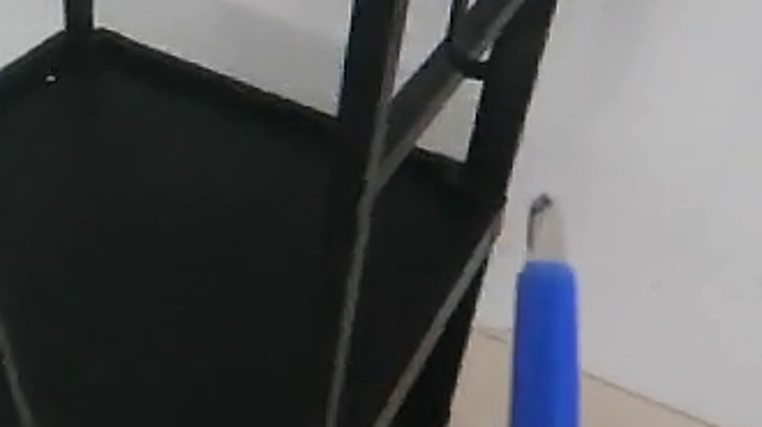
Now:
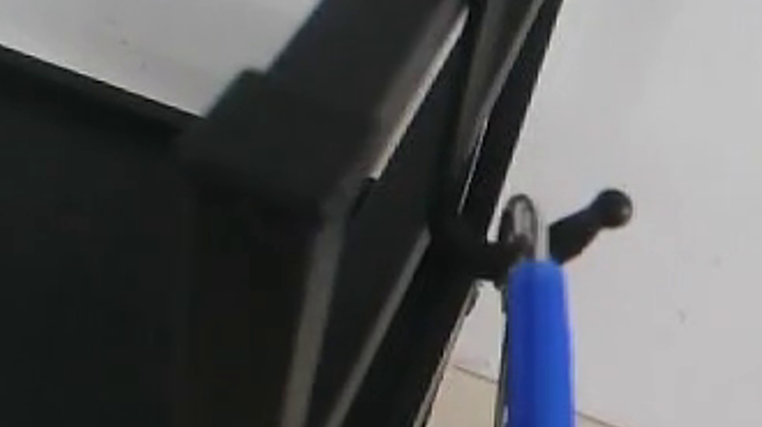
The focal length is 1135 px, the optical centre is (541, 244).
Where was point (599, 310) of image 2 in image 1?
[596, 281]
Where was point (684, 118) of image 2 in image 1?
[653, 123]
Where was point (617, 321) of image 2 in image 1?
[610, 291]
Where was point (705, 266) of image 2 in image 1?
[674, 241]
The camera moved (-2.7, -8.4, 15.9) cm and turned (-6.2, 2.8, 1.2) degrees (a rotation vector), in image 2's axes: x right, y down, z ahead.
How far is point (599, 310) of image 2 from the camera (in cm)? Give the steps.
Same point in image 1: (596, 281)
Lens distortion: small
With the camera's turn undone = (596, 281) rotated by (6.2, -2.8, -1.2) degrees = (540, 157)
Disparity in y = 157 - 310 = -153 px
Pixels from centre = 157 - 244 = -87 px
Depth = (focal length * move down - pixels from centre * move ahead) / disparity = (1135 * (-8.4) - (-87) * 15.9) / (-153) = (-9534 - (-1383.3)) / (-153) = -8150.7 / (-153) = 53.3 cm
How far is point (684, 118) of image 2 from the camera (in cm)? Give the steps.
Same point in image 1: (653, 123)
Lens distortion: small
With the camera's turn undone = (653, 123) rotated by (6.2, -2.8, -1.2) degrees = (595, -4)
Disparity in y = -4 - 118 = -122 px
Pixels from centre = -4 - 244 = -248 px
Depth = (focal length * move down - pixels from centre * move ahead) / disparity = (1135 * (-8.4) - (-248) * 15.9) / (-122) = (-9534 - (-3943.2)) / (-122) = -5590.8 / (-122) = 45.8 cm
